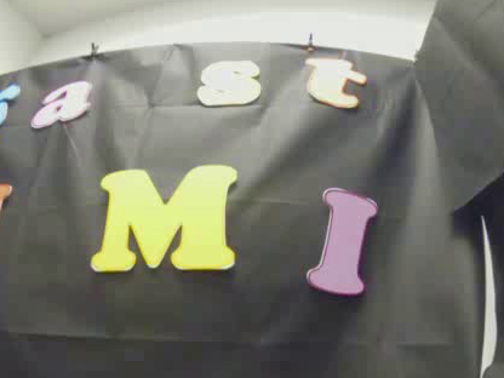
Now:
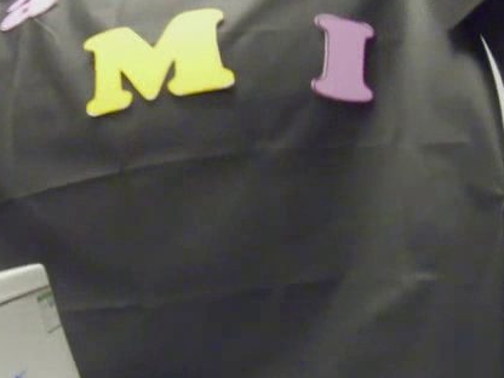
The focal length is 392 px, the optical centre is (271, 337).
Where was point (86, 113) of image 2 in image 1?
[90, 265]
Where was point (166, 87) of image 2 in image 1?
[169, 258]
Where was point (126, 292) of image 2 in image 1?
out of view
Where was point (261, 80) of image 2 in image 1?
[260, 264]
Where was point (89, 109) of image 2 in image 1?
[93, 262]
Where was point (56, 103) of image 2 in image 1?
[64, 242]
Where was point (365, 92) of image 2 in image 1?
[357, 285]
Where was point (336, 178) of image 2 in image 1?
[315, 374]
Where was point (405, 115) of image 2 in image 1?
[391, 310]
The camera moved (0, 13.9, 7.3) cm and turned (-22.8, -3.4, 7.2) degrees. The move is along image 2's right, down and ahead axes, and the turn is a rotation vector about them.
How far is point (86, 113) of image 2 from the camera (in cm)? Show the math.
Match in image 1: (90, 265)
Lens distortion: too large to triangulate
Depth: about 73.9 cm
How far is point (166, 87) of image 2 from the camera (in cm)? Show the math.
Match in image 1: (169, 258)
Lens distortion: too large to triangulate
Depth: about 72.0 cm
